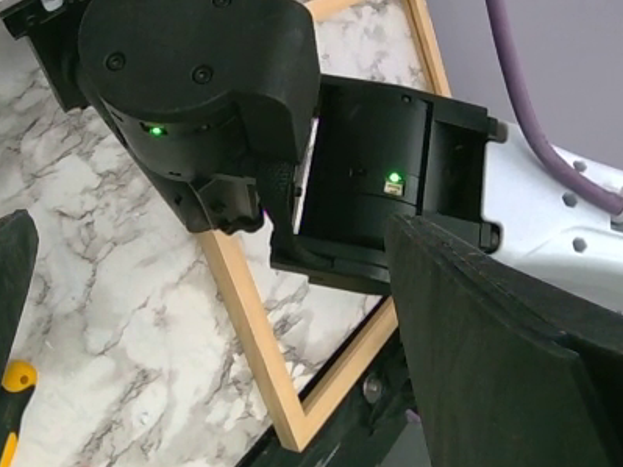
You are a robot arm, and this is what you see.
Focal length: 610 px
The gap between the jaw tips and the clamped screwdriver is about twenty-five centimetres.
